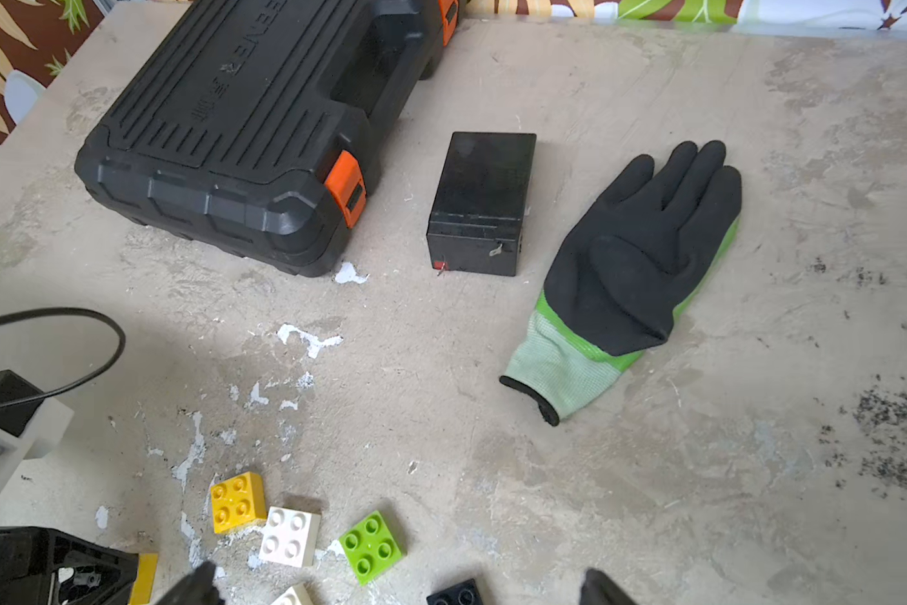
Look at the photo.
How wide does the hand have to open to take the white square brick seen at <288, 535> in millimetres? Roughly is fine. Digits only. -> 35
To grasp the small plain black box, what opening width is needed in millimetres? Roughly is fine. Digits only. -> 68
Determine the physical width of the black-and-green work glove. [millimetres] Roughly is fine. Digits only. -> 94
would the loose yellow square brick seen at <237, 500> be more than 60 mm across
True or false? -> False
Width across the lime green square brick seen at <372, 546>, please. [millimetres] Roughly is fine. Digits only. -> 33
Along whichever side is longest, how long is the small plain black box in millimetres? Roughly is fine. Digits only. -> 107
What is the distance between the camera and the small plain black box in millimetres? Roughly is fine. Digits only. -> 329
